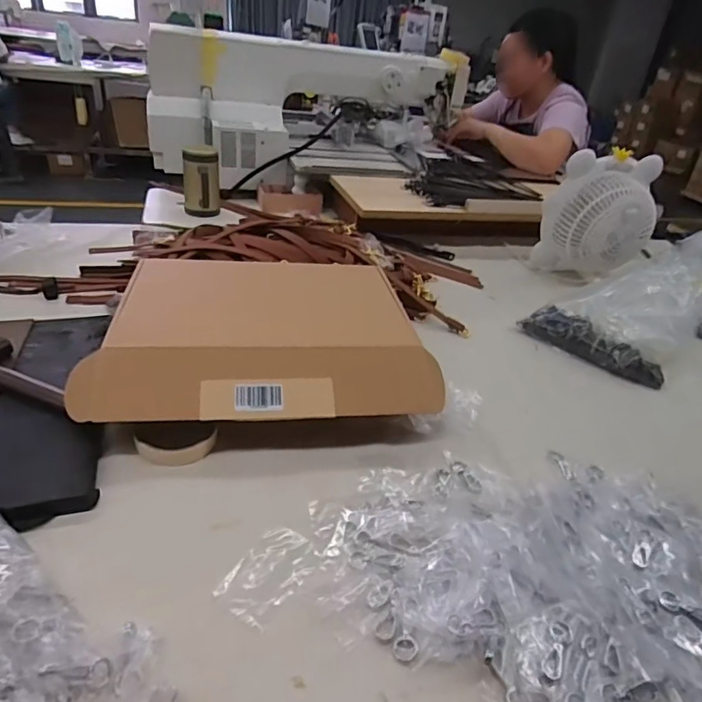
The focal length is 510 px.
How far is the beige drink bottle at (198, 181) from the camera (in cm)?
126.0
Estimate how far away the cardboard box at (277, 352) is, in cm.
63.6
